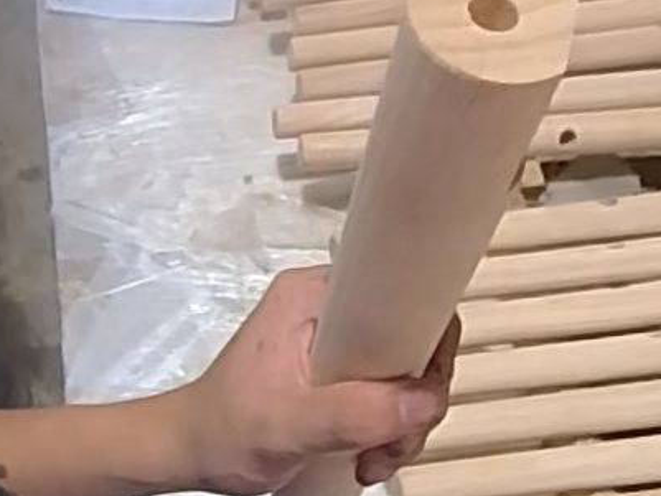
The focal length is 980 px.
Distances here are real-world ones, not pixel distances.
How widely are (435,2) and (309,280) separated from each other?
15.4 cm

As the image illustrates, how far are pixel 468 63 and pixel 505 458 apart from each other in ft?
1.857

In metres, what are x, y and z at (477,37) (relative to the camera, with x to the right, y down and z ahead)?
(0.032, -0.047, 0.231)

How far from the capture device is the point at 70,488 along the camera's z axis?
0.407m

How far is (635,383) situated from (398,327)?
535 mm

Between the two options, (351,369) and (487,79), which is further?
(351,369)

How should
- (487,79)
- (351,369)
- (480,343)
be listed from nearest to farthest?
(487,79)
(351,369)
(480,343)

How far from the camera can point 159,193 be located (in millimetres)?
951

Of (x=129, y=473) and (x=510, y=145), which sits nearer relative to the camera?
(x=510, y=145)

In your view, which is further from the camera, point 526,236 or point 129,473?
point 526,236

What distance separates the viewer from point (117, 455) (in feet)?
1.298

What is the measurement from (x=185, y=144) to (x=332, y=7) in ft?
0.636

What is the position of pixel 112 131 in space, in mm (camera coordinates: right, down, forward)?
(-223, -120, 992)

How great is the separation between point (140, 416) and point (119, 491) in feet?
0.119

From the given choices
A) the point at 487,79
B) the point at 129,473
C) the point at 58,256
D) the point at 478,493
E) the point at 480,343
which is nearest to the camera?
the point at 487,79

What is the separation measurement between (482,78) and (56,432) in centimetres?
26.4

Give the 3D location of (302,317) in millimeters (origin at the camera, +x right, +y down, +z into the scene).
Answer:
(-11, 25, 361)

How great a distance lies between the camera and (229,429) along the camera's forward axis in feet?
1.174

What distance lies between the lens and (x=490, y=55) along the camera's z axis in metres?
0.229

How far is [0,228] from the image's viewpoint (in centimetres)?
182.3

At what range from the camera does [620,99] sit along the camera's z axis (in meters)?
0.929

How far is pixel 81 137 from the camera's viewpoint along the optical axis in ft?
3.249

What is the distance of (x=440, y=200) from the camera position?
0.836 feet
